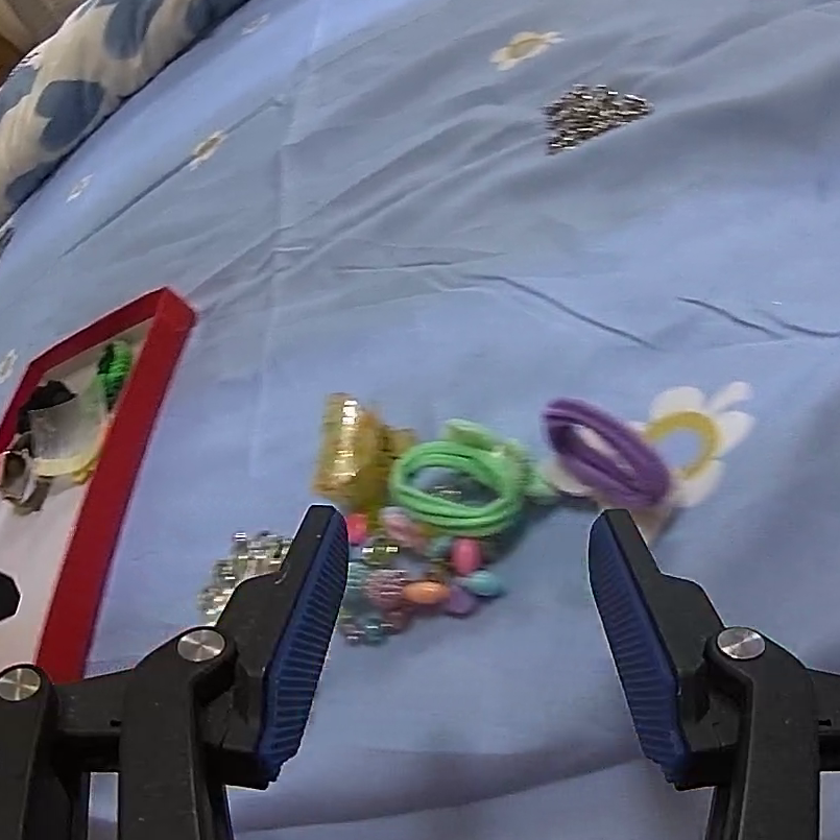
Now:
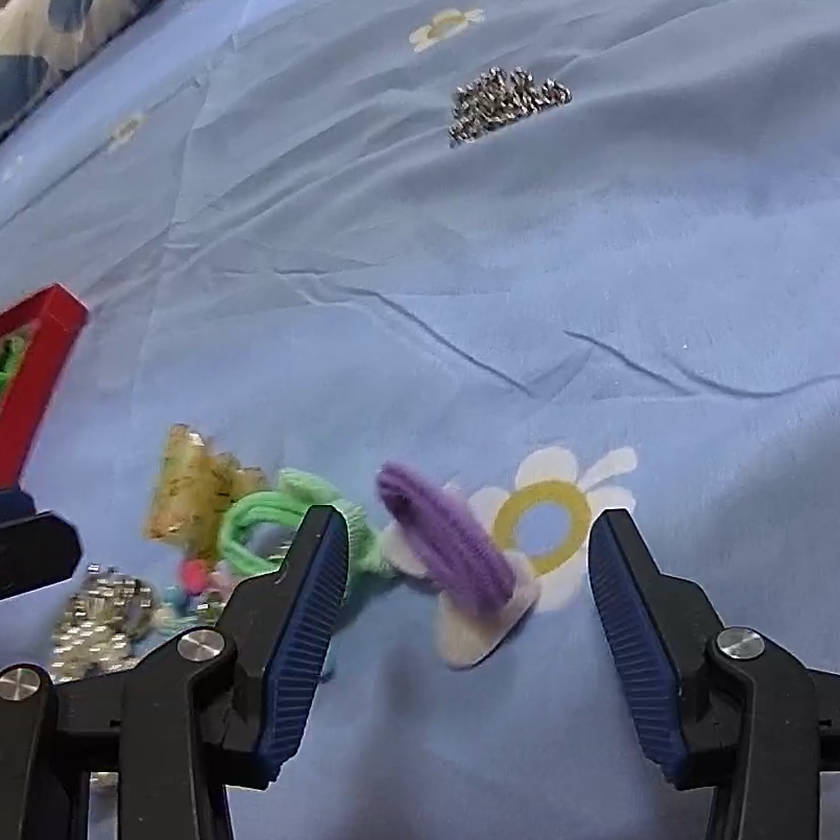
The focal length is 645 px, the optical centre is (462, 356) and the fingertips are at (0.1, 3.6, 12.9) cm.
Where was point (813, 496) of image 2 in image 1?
out of view
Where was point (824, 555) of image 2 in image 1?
out of view
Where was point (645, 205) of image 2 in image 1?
[730, 195]
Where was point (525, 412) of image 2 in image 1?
[651, 363]
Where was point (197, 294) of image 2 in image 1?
[319, 290]
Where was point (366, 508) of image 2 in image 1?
[530, 445]
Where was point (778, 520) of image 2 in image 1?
out of view
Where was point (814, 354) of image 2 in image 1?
out of view
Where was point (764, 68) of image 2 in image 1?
[819, 78]
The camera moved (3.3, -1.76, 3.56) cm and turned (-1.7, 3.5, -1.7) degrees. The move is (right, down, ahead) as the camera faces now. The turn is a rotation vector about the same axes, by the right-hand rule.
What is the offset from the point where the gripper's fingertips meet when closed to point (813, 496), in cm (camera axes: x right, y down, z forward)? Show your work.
In image 1: out of view, so can't triangulate
Depth by eye ≈ 11.4 cm
Right of the camera ≈ 7.1 cm
Down from the camera ≈ 2.8 cm
From the fingertips = (right, down, depth) − fingertips = (7.1, 2.8, 11.4) − (0.1, 3.6, 12.9) = (7.0, -0.8, -1.5) cm
If I closed now, would that point be between the fingertips? no
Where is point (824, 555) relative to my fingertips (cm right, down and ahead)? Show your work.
In image 1: out of view, so can't triangulate
Depth by eye ≈ 11.0 cm
Right of the camera ≈ 7.3 cm
Down from the camera ≈ 4.0 cm
From the fingertips = (right, down, depth) − fingertips = (7.3, 4.0, 11.0) − (0.1, 3.6, 12.9) = (7.2, 0.4, -1.9) cm
If I closed now, would that point be between the fingertips? no
